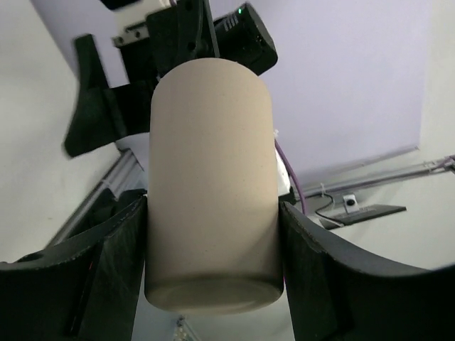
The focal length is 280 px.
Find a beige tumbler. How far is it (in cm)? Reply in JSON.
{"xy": [214, 261], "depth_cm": 10.4}
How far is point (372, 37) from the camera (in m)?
0.680
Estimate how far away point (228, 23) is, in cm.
28.8
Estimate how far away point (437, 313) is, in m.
0.039
